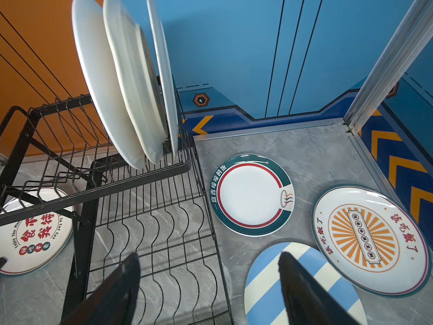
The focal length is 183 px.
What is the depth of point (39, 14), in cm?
34.2
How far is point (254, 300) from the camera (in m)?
0.341
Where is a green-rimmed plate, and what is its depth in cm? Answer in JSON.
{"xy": [250, 194], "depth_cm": 45.2}
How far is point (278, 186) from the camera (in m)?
0.449
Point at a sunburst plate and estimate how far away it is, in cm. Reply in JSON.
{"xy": [363, 237], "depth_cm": 37.4}
